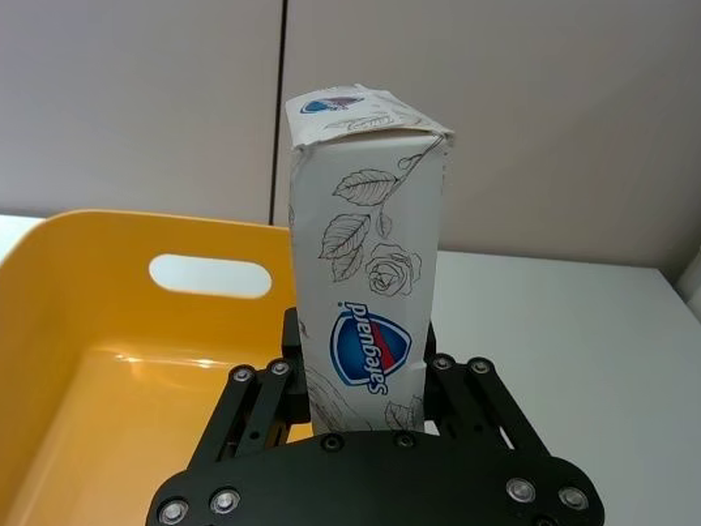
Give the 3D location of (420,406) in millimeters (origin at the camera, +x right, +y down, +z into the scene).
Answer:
(20, 40, 144)

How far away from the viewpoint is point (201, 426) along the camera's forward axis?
0.332 m

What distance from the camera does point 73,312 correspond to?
13.13 inches

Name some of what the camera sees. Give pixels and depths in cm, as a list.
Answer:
- large yellow bin (52,413): 31.3 cm
- white pack (363,256): 11.4 cm

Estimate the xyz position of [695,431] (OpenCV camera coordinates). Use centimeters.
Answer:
(26.6, 13.0, 39.6)

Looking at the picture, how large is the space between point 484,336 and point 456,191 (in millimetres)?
147

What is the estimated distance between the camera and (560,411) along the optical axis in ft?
1.286

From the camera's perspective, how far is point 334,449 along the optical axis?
11.7 cm

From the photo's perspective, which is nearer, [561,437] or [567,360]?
[561,437]

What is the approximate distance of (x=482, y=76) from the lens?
42.5 cm

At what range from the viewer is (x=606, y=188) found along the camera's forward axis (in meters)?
0.508

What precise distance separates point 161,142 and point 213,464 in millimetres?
389

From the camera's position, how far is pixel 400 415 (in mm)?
140

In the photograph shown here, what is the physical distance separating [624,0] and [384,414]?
40.3 centimetres

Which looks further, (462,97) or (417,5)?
(462,97)

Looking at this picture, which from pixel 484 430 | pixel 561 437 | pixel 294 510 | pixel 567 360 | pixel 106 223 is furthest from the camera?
pixel 567 360

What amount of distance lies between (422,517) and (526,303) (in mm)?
409

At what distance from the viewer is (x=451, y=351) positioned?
0.414 m
